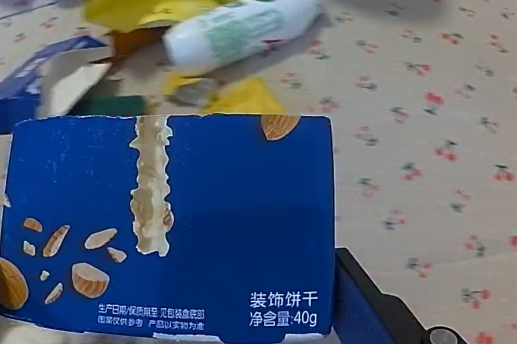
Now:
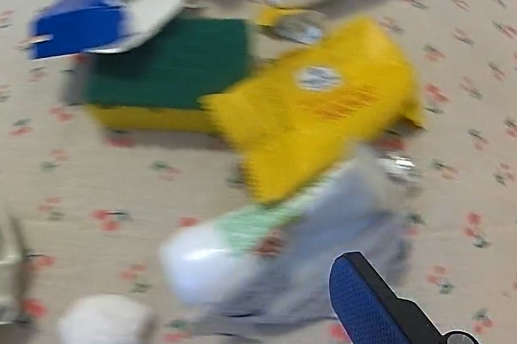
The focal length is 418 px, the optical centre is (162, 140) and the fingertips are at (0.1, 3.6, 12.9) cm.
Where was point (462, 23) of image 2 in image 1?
[368, 68]
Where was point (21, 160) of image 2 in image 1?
out of view
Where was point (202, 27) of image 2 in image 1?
[106, 107]
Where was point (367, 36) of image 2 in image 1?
[253, 100]
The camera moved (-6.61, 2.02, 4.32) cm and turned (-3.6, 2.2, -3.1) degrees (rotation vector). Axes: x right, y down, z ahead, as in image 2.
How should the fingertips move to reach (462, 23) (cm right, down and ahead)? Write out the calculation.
In image 1: (368, 68)
Lens distortion: too large to triangulate
Depth ≈ 21.8 cm
Right of the camera ≈ 20.0 cm
Down from the camera ≈ -7.8 cm
From the fingertips = (right, down, depth) - fingertips = (20.0, -7.8, 21.8) - (0.1, 3.6, 12.9) = (19.9, -11.4, 8.9) cm
Between the fingers? no
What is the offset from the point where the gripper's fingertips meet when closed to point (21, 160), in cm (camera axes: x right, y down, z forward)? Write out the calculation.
In image 1: out of view, so can't triangulate
Depth ≈ 24.0 cm
Right of the camera ≈ -8.4 cm
Down from the camera ≈ 1.2 cm
From the fingertips = (right, down, depth) - fingertips = (-8.4, 1.2, 24.0) - (0.1, 3.6, 12.9) = (-8.5, -2.4, 11.1) cm
Between the fingers? no
